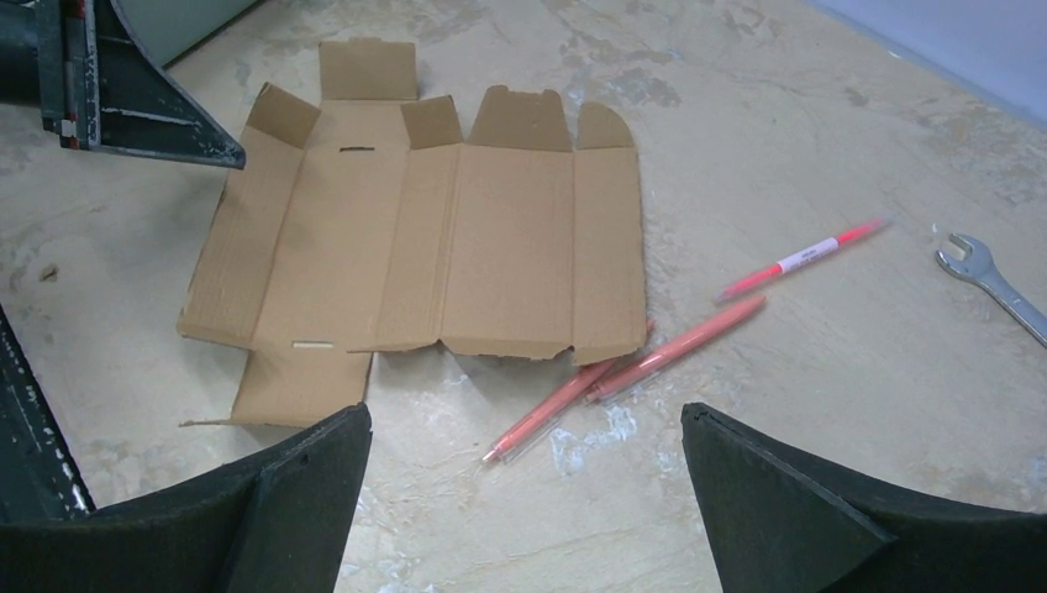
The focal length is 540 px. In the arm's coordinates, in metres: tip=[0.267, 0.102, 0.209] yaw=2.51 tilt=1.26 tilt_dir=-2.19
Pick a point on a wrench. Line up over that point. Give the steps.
Wrench: pixel (976, 271)
Spot straight below the gripper: (545, 487)
Error right in the image: about 0.305 m
Error up in the image: about 0.141 m
Image right, in the arm's axes = (cos(yaw), sin(yaw)) = (cos(2.51), sin(2.51)) = (-0.807, 0.590)
Image up, in the arm's axes = (-sin(yaw), cos(yaw)) = (-0.590, -0.807)
Move = error right * image right + error up * image up = 0.305 * (-0.807, 0.590) + 0.141 * (-0.590, -0.807) = (-0.329, 0.066) m
Target = tip + move = (0.267, 0.102) + (-0.329, 0.066) = (-0.062, 0.168) m
Distance to move = sqrt((-0.329)^2 + 0.066^2) = 0.336 m
Lined up before the move (within 0.02 m)? 0.336 >= 0.02, so no
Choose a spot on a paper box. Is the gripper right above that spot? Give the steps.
Paper box: pixel (405, 237)
Spot straight below the gripper: (545, 487)
Error right in the image: about -0.106 m
Error up in the image: about 0.184 m
Image right, in the arm's axes = (cos(yaw), sin(yaw)) = (cos(2.51), sin(2.51)) = (-0.807, 0.590)
Image up, in the arm's axes = (-sin(yaw), cos(yaw)) = (-0.590, -0.807)
Move = error right * image right + error up * image up = -0.106 * (-0.807, 0.590) + 0.184 * (-0.590, -0.807) = (-0.023, -0.211) m
Target = tip + move = (0.267, 0.102) + (-0.023, -0.211) = (0.244, -0.109) m
Distance to move = sqrt((-0.023)^2 + (-0.211)^2) = 0.212 m
Lined up (within 0.02 m)? 0.212 >= 0.02, so no
